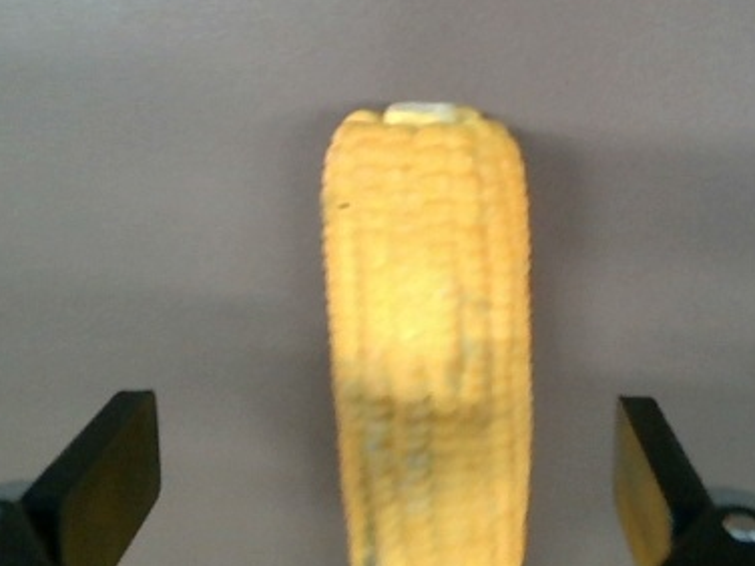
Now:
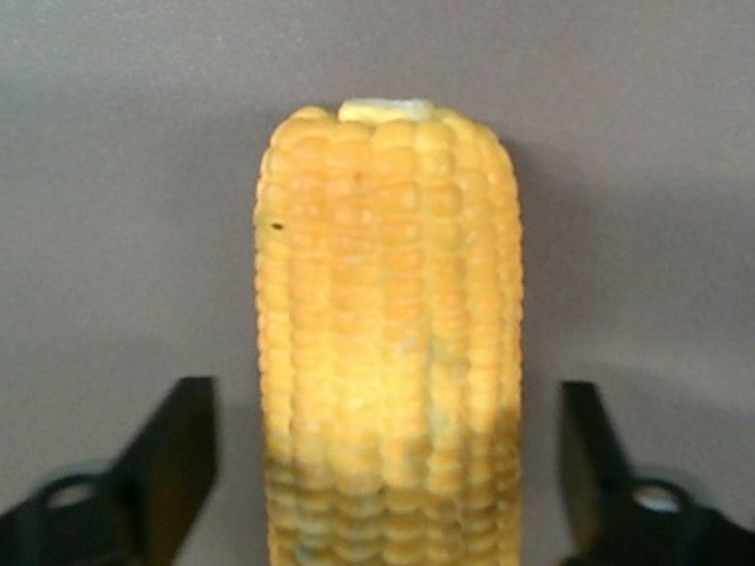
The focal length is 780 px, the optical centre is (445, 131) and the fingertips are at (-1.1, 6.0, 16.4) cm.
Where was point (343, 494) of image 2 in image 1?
[398, 402]
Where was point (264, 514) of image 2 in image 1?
[335, 422]
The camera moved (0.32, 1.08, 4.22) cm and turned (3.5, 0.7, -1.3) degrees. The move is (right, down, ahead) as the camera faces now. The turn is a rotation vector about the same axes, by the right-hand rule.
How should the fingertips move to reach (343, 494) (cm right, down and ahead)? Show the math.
Match in image 1: (398, 402)
Lens distortion: small
Corrected for the turn = (398, 402) rotated by (-3.5, -0.7, 1.3) degrees = (380, 456)
Shift in y = 456 - 494 = -38 px
Pixels from centre = 456 - 131 = 325 px
Depth = (focal length * move down - pixels from centre * move ahead) / shift = (780 * 1.08 - 325 * 4.22) / (-38) = (842.4 - 1371.5) / (-38) = -529.1 / (-38) = 13.9 cm
Right of the camera = (x - centre x) * depth / focal length = (343 - 445) * 13.9 / 780 = -1.8 cm
Down from the camera = (y - centre y) * depth / focal length = (494 - 131) * 13.9 / 780 = 6.5 cm
From the fingertips = (right, down, depth) - fingertips = (-1.8, 6.5, 13.9) - (-1.1, 6.0, 16.4) = (-0.7, 0.5, -2.5) cm
Between the fingers? maybe
